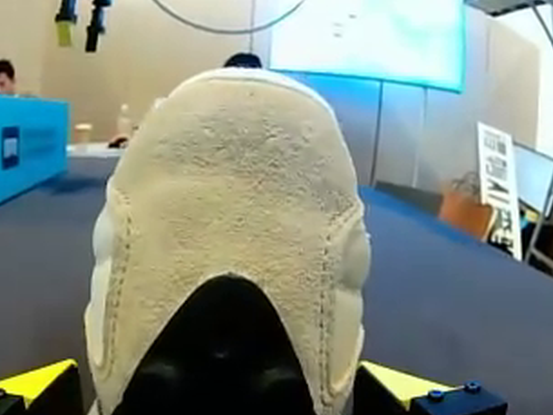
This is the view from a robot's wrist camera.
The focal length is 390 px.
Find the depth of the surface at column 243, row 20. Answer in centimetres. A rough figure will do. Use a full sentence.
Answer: The depth of the surface at column 243, row 20 is 219 centimetres.
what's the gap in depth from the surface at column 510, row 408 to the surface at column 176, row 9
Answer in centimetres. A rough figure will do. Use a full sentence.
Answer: How much farther the surface at column 176, row 9 is than the surface at column 510, row 408 from the camera: 204 centimetres.
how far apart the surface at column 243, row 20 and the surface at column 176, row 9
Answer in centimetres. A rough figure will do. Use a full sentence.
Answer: The 3D distance between the surface at column 243, row 20 and the surface at column 176, row 9 comes to 45 centimetres.
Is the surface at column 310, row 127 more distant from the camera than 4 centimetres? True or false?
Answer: True
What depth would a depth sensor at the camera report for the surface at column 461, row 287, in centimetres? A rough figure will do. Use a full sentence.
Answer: The depth at the surface at column 461, row 287 is 31 centimetres.
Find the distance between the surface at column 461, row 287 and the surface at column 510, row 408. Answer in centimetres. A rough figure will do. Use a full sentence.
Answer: Taking depth into account, the surface at column 461, row 287 and the surface at column 510, row 408 are 17 centimetres apart.
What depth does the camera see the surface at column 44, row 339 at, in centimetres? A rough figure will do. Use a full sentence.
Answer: The surface at column 44, row 339 has a depth from the camera of 16 centimetres.
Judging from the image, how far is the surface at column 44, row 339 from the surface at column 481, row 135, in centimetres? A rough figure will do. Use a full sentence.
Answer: Between the surface at column 44, row 339 and the surface at column 481, row 135, the distance is 264 centimetres.
